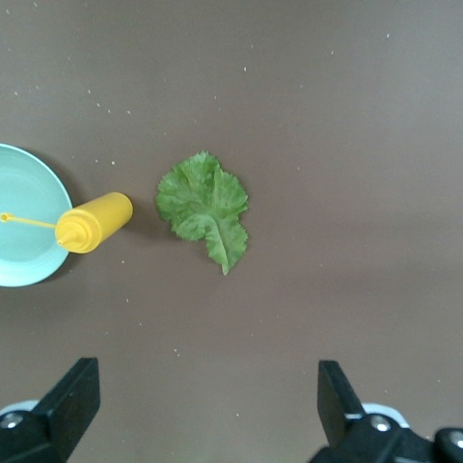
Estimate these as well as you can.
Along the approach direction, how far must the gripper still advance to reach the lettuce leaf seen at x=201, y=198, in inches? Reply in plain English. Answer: The along-axis distance from the fingertips to the lettuce leaf seen at x=201, y=198 works out to 14.2 in.
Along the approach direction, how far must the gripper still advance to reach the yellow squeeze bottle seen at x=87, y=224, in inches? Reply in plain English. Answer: The along-axis distance from the fingertips to the yellow squeeze bottle seen at x=87, y=224 works out to 8.8 in.
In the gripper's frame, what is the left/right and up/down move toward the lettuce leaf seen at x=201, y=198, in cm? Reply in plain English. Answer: To center the lettuce leaf seen at x=201, y=198 on the tool axis, the gripper moves 3.5 cm left and 6.7 cm up.
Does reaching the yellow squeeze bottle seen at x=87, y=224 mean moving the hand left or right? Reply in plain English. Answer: To reach the yellow squeeze bottle seen at x=87, y=224, the hand has to go left.
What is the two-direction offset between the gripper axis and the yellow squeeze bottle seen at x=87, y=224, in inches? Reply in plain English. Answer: The sideways and vertical offset from the gripper's axis to the yellow squeeze bottle seen at x=87, y=224 is 5.5 in left and 1.7 in up.
